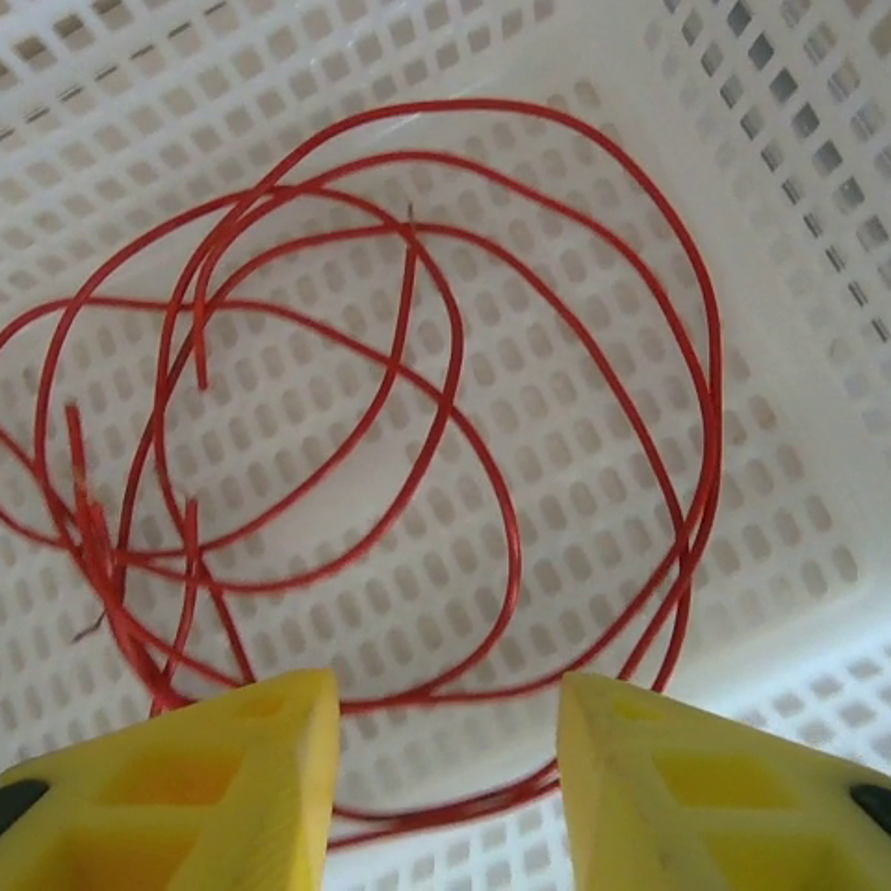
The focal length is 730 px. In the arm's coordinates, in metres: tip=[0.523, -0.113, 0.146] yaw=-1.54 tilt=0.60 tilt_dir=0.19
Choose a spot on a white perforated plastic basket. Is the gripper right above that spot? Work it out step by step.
White perforated plastic basket: pixel (838, 143)
Where the gripper would land: (493, 615)
Gap right in the image ≈ 0.082 m
Gap up in the image ≈ 0.112 m
Image right, in the arm's axes = (cos(yaw), sin(yaw)) = (cos(-1.54), sin(-1.54)) = (0.031, -1.000)
Image up, in the arm's axes = (-sin(yaw), cos(yaw)) = (1.000, 0.031)
Move = gap right · image right + gap up · image up = 0.082 · (0.031, -1.000) + 0.112 · (1.000, 0.031) = (0.115, -0.079) m
Goal = tip + move = (0.523, -0.113) + (0.115, -0.079) = (0.638, -0.192) m
Length of the move = √(0.115² + (-0.079)²) = 0.140 m
Lined up (within 0.02 m)? 0.140 ≥ 0.02, so no
